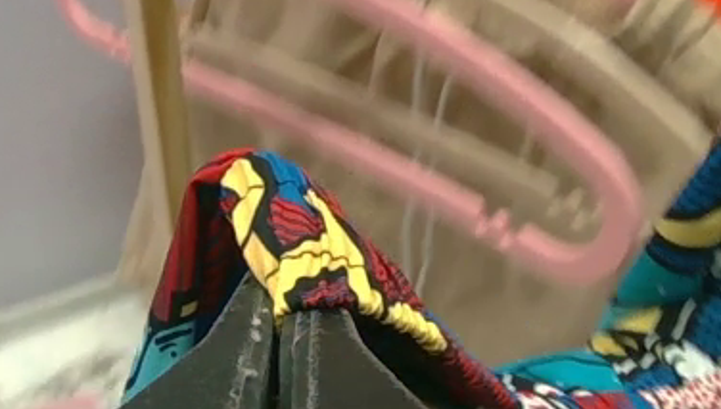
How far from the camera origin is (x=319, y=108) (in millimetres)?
528

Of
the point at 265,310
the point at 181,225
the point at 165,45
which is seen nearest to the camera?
the point at 265,310

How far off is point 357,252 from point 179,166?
0.309m

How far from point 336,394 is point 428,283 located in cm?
51.3

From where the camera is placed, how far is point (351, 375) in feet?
0.309

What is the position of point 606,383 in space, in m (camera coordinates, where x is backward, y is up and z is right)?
(-0.232, -0.049, 0.068)

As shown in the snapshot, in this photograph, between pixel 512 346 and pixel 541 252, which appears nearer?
pixel 541 252

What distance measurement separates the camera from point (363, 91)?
52.4cm

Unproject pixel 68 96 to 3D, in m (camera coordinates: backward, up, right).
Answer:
(-0.748, 0.099, -0.269)

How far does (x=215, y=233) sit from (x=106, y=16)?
0.497m

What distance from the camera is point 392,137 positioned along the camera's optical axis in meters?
0.520

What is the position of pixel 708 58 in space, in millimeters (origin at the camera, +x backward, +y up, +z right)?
(-407, 71, 169)

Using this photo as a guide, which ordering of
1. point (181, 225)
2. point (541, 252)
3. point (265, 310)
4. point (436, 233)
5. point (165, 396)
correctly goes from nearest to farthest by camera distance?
point (165, 396), point (265, 310), point (181, 225), point (541, 252), point (436, 233)

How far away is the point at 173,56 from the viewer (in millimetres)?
395

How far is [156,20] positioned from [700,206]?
25.2 cm

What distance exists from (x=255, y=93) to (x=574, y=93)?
0.195m

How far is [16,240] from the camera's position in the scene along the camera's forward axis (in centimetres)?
80.6

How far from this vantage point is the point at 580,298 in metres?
0.501

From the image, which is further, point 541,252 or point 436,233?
point 436,233

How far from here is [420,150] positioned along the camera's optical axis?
51.2 centimetres

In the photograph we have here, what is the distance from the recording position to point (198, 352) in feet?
0.334

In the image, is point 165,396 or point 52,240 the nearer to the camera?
point 165,396

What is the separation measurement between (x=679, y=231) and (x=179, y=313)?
16.0cm
